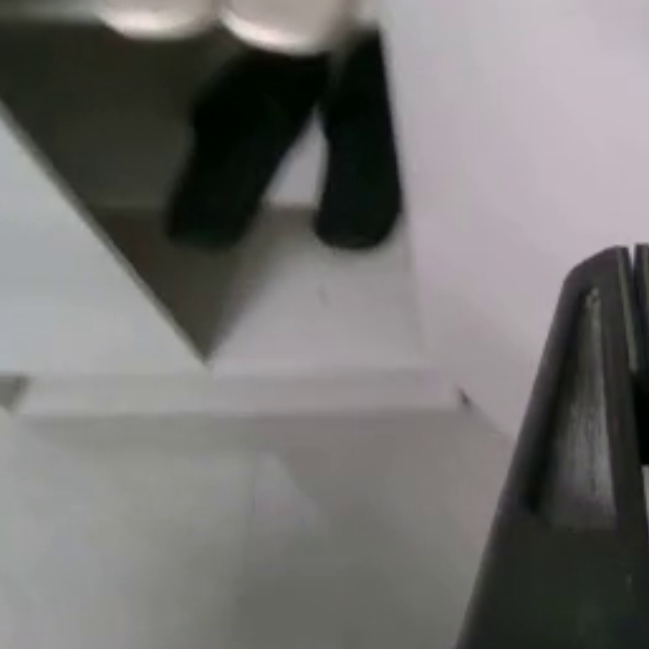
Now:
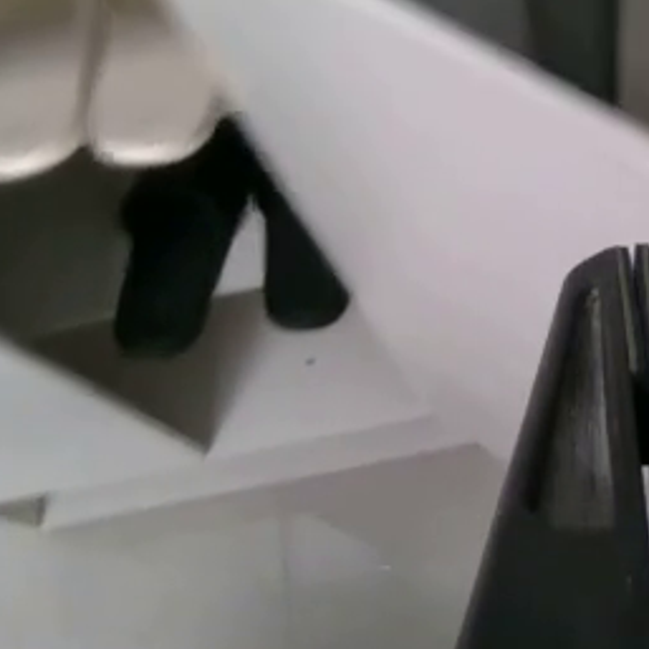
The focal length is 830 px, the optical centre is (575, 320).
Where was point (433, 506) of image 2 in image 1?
[408, 460]
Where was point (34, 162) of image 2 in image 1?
[163, 25]
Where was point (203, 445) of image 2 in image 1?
[203, 356]
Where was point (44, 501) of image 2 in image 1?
[22, 382]
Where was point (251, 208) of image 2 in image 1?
[314, 122]
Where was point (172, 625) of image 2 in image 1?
[128, 528]
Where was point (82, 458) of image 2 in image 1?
[86, 340]
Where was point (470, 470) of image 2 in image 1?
[452, 432]
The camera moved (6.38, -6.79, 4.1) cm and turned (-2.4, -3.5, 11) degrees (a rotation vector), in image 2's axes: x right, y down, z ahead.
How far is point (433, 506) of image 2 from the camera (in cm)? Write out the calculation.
Match in image 1: (408, 460)
Lens distortion: small
Corrected for the turn = (408, 460) rotated by (2.4, 3.5, -11) degrees = (487, 447)
Parallax in y = 447 - 506 = -59 px
Pixels from centre = 447 - 320 = 127 px
Depth = (focal length * move down - pixels from centre * move ahead) / parallax = (830 * (-6.79) - 127 * 4.1) / (-59) = (-5635.7 - 520.7) / (-59) = -6156.4 / (-59) = 104.3 cm
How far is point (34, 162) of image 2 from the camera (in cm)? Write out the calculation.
Match in image 1: (163, 25)
Lens distortion: small
Corrected for the turn = (163, 25) rotated by (2.4, 3.5, -11) degrees = (169, 73)
Parallax in x = 169 - 34 = 135 px
Pixels from centre = 169 - 575 = -406 px
Depth = (focal length * move right - pixels from centre * move ahead) / parallax = (830 * 6.38 - (-406) * 4.1) / 135 = (5295.4 - (-1664.6)) / 135 = 6960 / 135 = 51.6 cm
